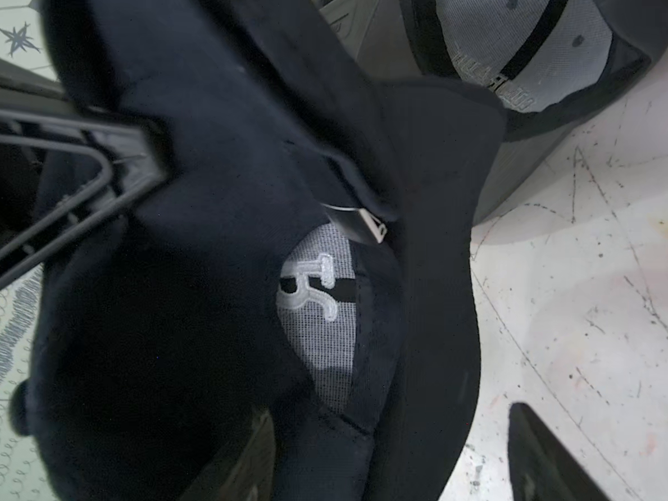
- How far away does the spot at (139, 158) sit from the point where this was shot? Reply in plain English.
- The estimated depth of the spot at (139, 158) from the camera is 10.6cm.
- please estimate depth for the spot at (17, 36)
Reply in plain English.
- The scene depth at the spot at (17, 36) is 60.6cm.
- If I'm looking through this camera, how far away is the spot at (479, 309)? Reply in plain English.
- From the lens, the spot at (479, 309) is about 25.6cm away.
- Work out which of the spot at (597, 212) and the spot at (36, 114) is closer to the camera. Reply in plain English.
- The spot at (597, 212) and the spot at (36, 114) differ in depth, and the closer of them is the spot at (36, 114).
- I need to know which is nearer the camera, the spot at (481, 1) or the spot at (662, 127). Reply in plain English.
- Of the spot at (481, 1) and the spot at (662, 127), the one in front from the camera's view is the spot at (662, 127).
